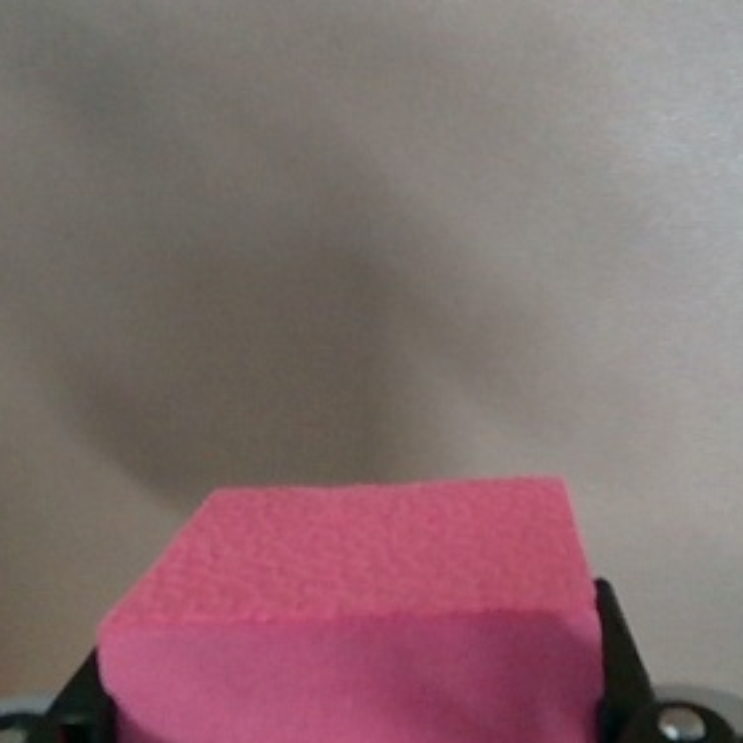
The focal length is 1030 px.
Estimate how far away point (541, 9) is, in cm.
24.1
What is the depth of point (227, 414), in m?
0.264
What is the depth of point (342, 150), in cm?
25.0
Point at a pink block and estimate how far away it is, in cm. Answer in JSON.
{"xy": [350, 672], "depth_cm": 12.1}
